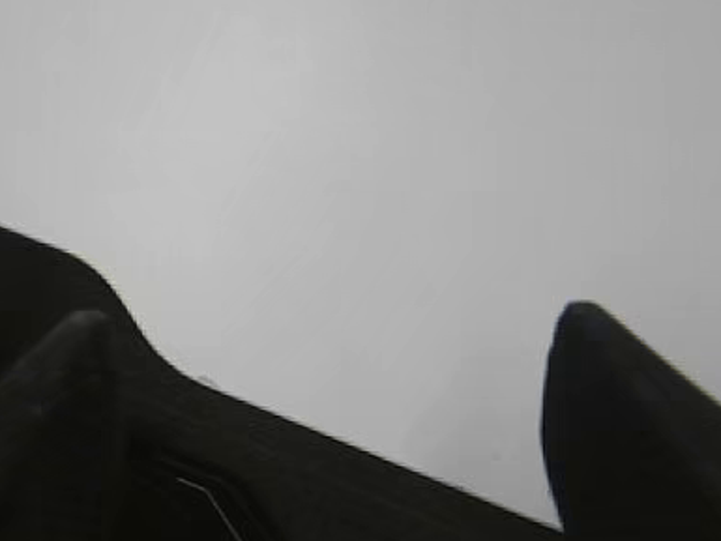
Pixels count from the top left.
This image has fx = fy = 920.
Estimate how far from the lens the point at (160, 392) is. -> Somewhere near 101.5 centimeters.
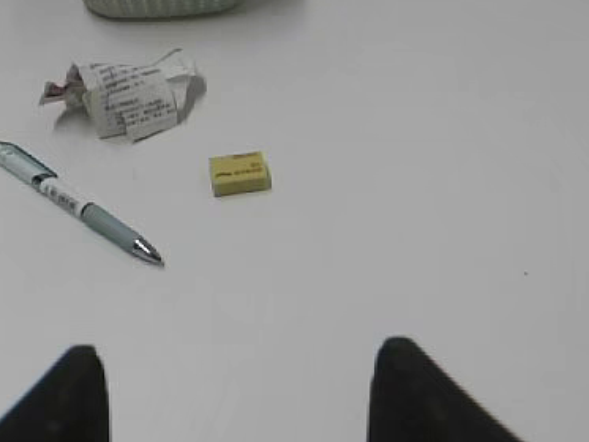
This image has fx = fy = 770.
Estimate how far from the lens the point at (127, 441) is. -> Somewhere near 34.7 centimeters.
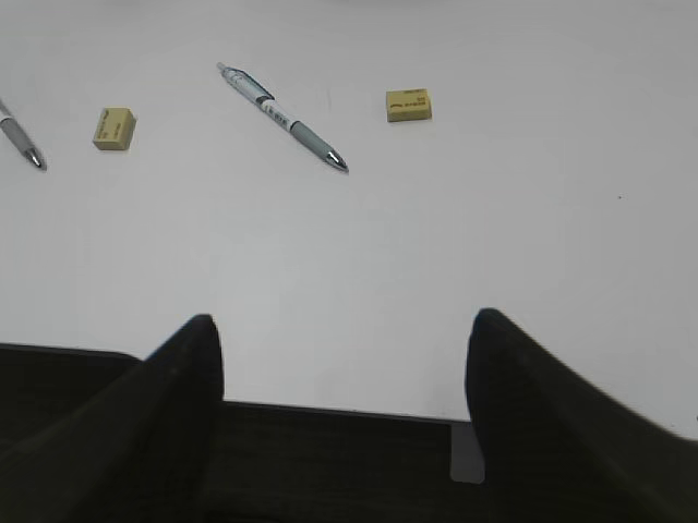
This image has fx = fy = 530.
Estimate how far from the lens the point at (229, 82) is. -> Somewhere near 43.5 centimeters.
